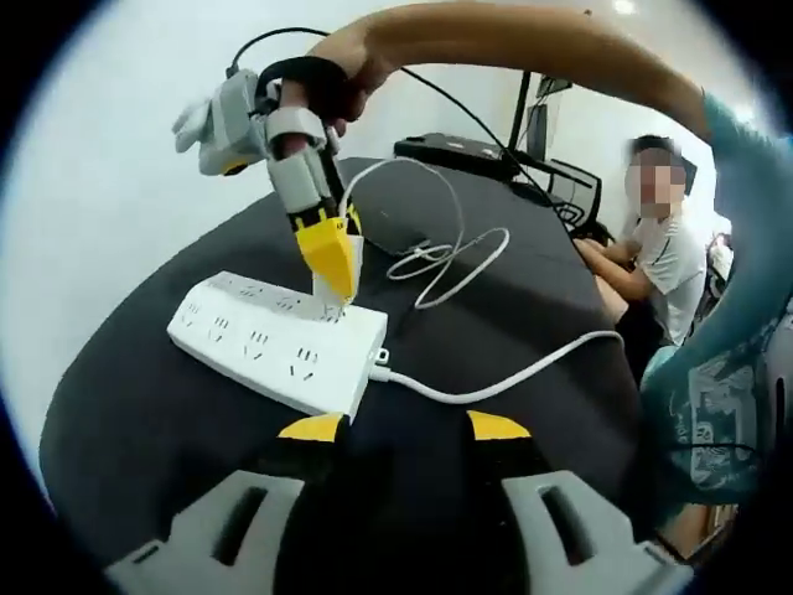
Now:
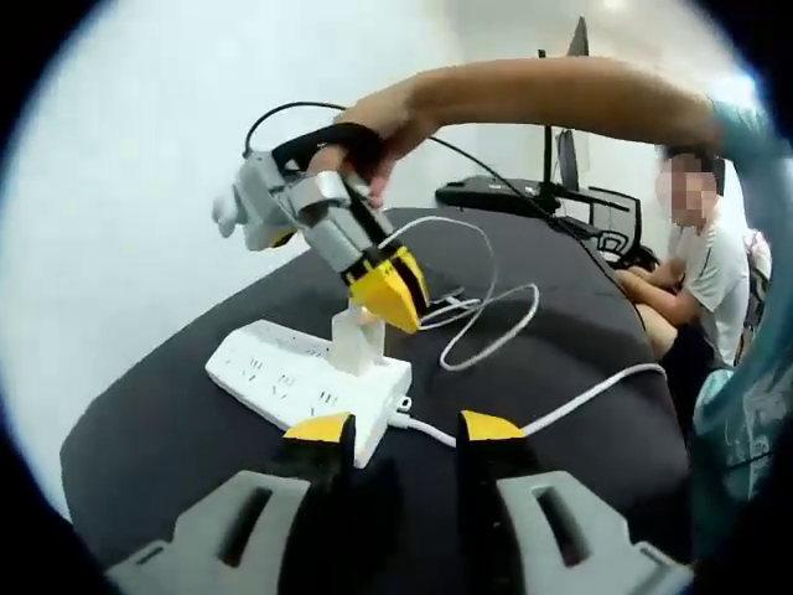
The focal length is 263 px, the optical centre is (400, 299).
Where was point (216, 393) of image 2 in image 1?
[182, 358]
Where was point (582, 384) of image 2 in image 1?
[549, 345]
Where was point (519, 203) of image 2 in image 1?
[479, 164]
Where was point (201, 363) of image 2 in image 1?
[163, 326]
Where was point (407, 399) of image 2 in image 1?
[383, 351]
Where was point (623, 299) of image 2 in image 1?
[583, 267]
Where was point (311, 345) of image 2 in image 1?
[281, 297]
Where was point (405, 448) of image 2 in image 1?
[387, 401]
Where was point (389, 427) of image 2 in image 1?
[370, 381]
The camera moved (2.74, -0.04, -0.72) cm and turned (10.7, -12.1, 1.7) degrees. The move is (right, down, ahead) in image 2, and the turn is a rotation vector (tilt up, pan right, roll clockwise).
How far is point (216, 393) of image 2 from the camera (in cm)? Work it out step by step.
In image 1: (182, 358)
Lens distortion: too large to triangulate
Depth ≈ 22.2 cm
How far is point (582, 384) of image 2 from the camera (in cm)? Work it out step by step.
In image 1: (549, 345)
Lens distortion: too large to triangulate
Depth ≈ 20.4 cm
